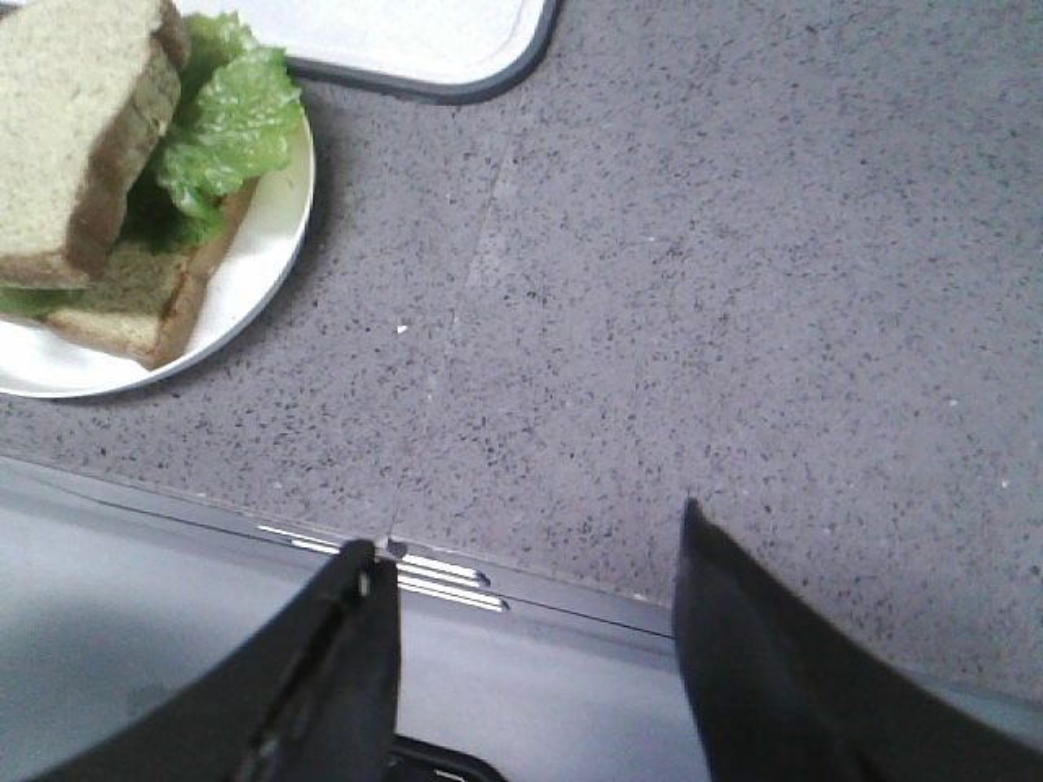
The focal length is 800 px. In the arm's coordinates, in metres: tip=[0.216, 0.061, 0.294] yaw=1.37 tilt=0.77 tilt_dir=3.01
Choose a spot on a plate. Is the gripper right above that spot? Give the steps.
Plate: at (41, 365)
Where the gripper would land: (572, 667)
Error right in the image ≈ -0.210 m
Error up in the image ≈ 0.120 m
Image right, in the arm's axes = (cos(yaw), sin(yaw)) = (cos(1.37), sin(1.37)) = (0.199, 0.980)
Image up, in the arm's axes = (-sin(yaw), cos(yaw)) = (-0.980, 0.199)
Move = error right * image right + error up * image up = -0.210 * (0.199, 0.980) + 0.120 * (-0.980, 0.199) = (-0.159, -0.182) m
New position = tip + move = (0.216, 0.061) + (-0.159, -0.182) = (0.057, -0.121) m
Distance to move = sqrt((-0.159)^2 + (-0.182)^2) = 0.242 m
Lined up (within 0.02 m)? 0.242 >= 0.02, so no
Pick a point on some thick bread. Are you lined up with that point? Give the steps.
Thick bread: at (88, 65)
Where the gripper would land: (572, 667)
Error right in the image ≈ -0.172 m
Error up in the image ≈ 0.214 m
Image right, in the arm's axes = (cos(yaw), sin(yaw)) = (cos(1.37), sin(1.37)) = (0.199, 0.980)
Image up, in the arm's axes = (-sin(yaw), cos(yaw)) = (-0.980, 0.199)
Move = error right * image right + error up * image up = -0.172 * (0.199, 0.980) + 0.214 * (-0.980, 0.199) = (-0.244, -0.126) m
New position = tip + move = (0.216, 0.061) + (-0.244, -0.126) = (-0.028, -0.065) m
Distance to move = sqrt((-0.244)^2 + (-0.126)^2) = 0.275 m
Lined up (within 0.02 m)? 0.275 >= 0.02, so no
